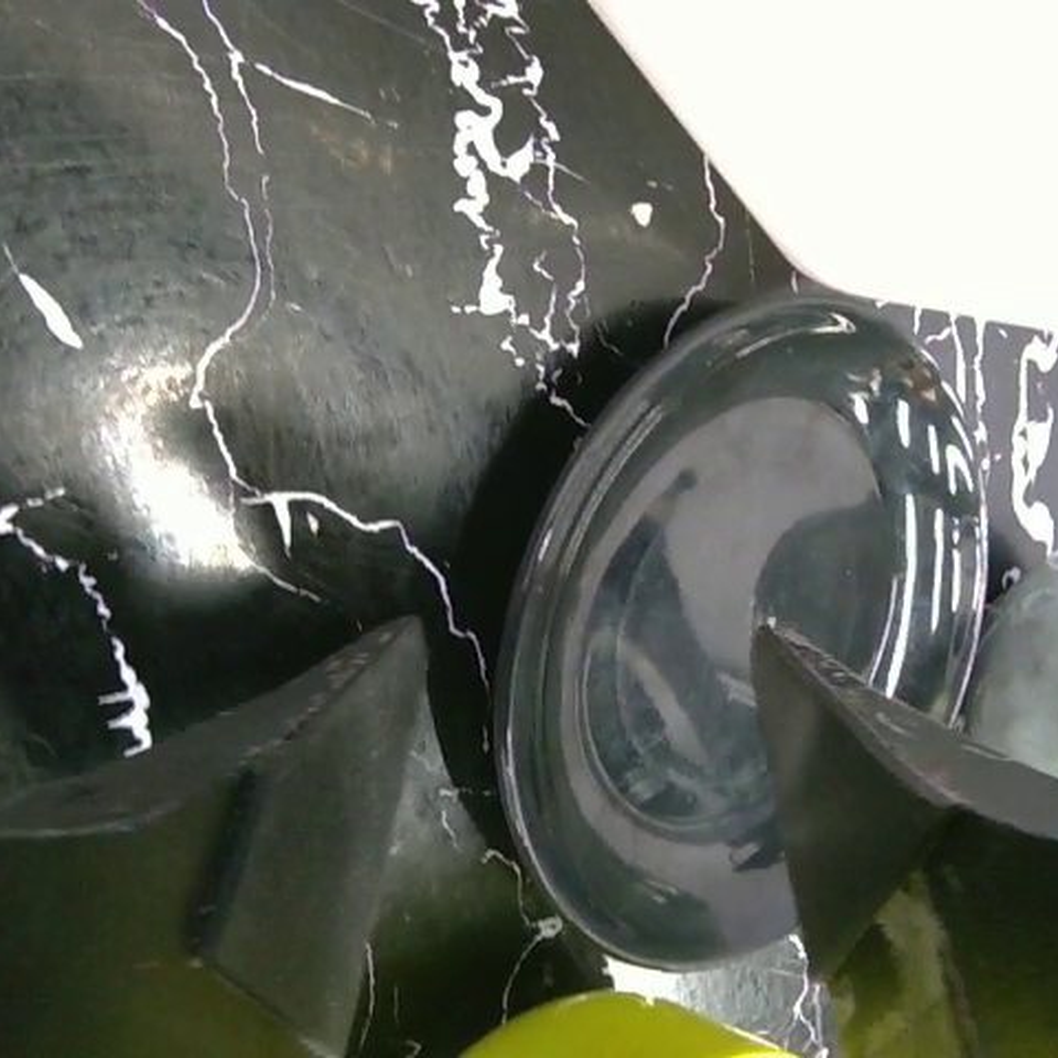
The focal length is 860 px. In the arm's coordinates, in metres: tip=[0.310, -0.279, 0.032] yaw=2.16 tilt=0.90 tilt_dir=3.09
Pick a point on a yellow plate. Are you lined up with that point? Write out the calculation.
Yellow plate: pixel (598, 1023)
Where the gripper would land if lowered straight down: (540, 630)
Error right in the picture ≈ 0.001 m
Error up in the picture ≈ -0.072 m
Picture right, in the arm's axes = (cos(yaw), sin(yaw)) = (cos(2.16), sin(2.16)) = (-0.556, 0.831)
Picture up, in the arm's axes = (-sin(yaw), cos(yaw)) = (-0.831, -0.556)
Move = error right × picture right + error up × picture up = 0.001 × (-0.556, 0.831) + (-0.072) × (-0.831, -0.556) = (0.059, 0.041) m
New position = tip + move = (0.310, -0.279) + (0.059, 0.041) = (0.369, -0.238) m
Length of the move = √(0.059² + 0.041²) = 0.072 m
Lined up (within 0.02 m)? 0.072 ≥ 0.02, so no
